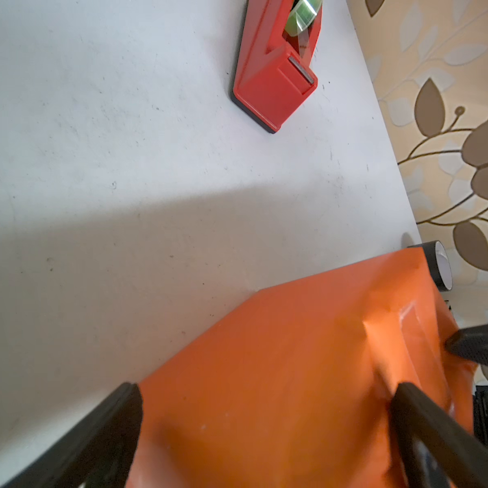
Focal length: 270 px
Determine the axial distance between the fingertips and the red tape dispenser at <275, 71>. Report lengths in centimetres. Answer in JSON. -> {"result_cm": 20.9}
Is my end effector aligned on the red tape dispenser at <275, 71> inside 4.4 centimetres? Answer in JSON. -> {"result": false}
